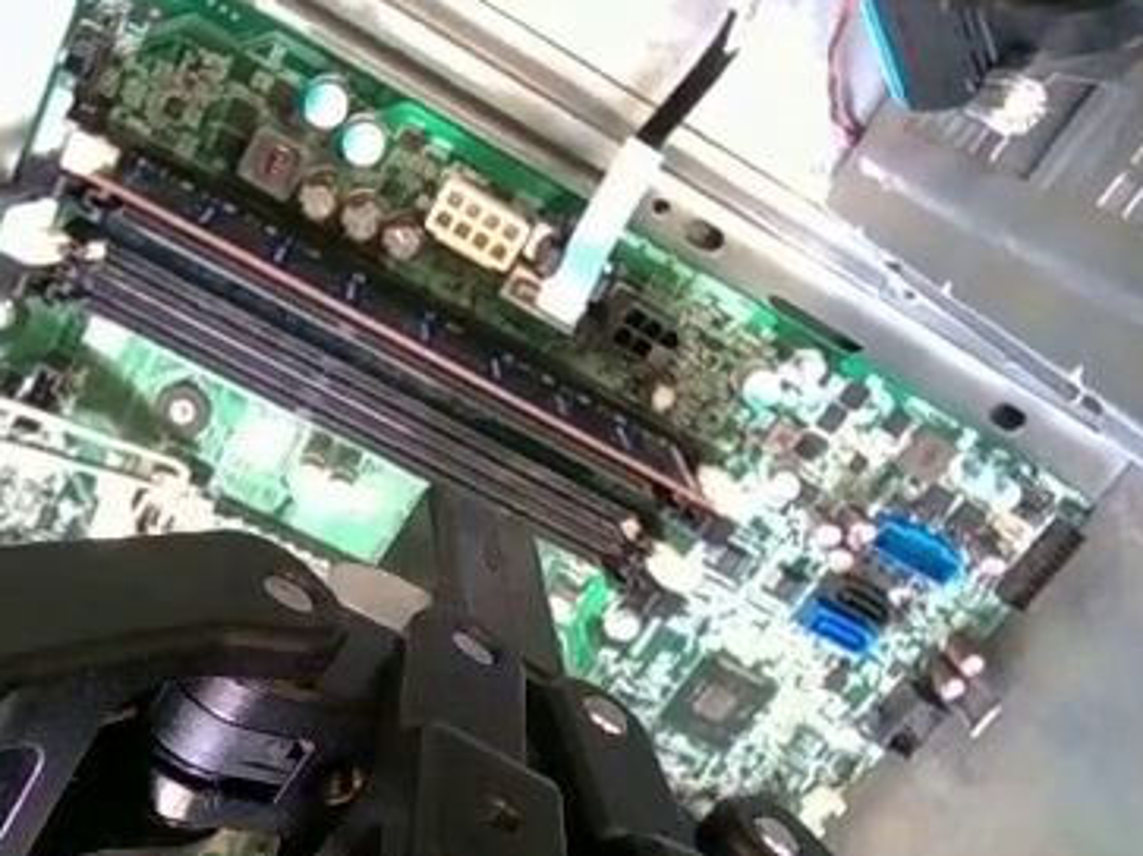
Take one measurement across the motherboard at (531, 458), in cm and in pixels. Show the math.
Actual size: about 24.2 cm
Opposite edges: (1, 232), (989, 653)
Apparent size = sqrt((989 - 1)^2 + (653 - 232)^2) = 1074 px
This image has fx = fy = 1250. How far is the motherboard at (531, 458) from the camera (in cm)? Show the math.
Distance = focal length * actual size / apparent size = 1250 * 24.2 / 1074 = 28.2 cm
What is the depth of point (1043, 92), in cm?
18.4
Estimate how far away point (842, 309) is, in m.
0.272
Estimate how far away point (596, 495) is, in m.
0.274
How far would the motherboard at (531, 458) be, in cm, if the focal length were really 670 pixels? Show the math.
Distance = focal length * actual size / apparent size = 670 * 24.2 / 1074 = 15.1 cm
